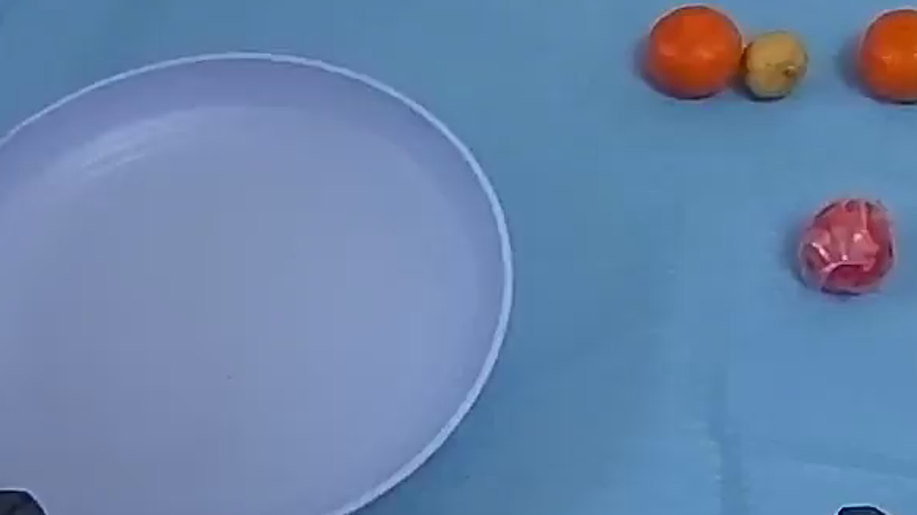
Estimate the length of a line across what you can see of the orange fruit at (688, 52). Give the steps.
Actual size ≈ 4.0 cm
Edge pixels: (643, 52), (742, 52)
Size in the image = 742 - 643 = 99 px
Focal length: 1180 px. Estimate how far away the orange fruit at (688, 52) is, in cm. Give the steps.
Distance from the camera = focal length × actual size / size in the image = 1180 × 4.0 / 99 = 47.7 cm
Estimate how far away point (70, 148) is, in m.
0.43
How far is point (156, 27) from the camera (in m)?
0.49
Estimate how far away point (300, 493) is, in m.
0.35
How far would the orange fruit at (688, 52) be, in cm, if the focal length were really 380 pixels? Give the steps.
Distance from the camera = focal length × actual size / size in the image = 380 × 4.0 / 99 = 15.4 cm
